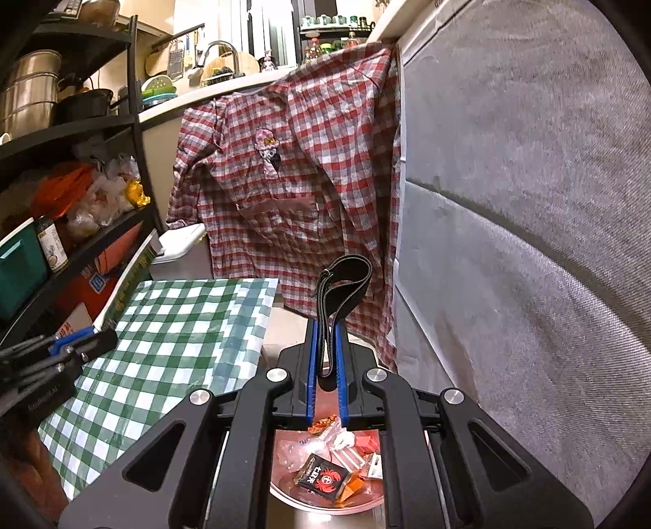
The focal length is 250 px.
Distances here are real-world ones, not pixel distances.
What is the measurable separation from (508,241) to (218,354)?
41.0 cm

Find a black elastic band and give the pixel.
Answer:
(346, 285)

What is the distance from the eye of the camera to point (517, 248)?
0.138 m

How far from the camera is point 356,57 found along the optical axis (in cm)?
36.3

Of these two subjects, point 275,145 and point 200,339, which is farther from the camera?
point 275,145

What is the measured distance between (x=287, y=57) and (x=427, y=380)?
1.591 m

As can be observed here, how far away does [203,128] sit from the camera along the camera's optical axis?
65.9 cm

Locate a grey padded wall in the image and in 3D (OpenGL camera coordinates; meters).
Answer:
[529, 204], at (0.132, 0.041, -0.118)

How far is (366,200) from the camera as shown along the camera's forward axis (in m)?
0.448

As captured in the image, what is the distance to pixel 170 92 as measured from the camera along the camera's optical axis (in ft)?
2.921

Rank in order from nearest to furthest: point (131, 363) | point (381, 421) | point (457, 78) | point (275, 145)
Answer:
point (381, 421)
point (457, 78)
point (131, 363)
point (275, 145)

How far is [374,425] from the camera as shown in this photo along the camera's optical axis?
6.1 centimetres

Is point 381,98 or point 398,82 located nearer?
point 398,82

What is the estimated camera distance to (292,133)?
528 millimetres

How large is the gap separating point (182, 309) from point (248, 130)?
0.536 metres

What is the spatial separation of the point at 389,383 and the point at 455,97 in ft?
0.836

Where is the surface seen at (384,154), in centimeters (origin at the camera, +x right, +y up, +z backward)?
(11.2, 21.4, -43.3)

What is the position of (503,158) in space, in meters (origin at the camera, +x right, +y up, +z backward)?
(0.131, 0.081, -0.137)

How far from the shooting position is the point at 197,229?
79.2cm

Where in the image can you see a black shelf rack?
(75, 131)

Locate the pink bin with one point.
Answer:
(281, 483)
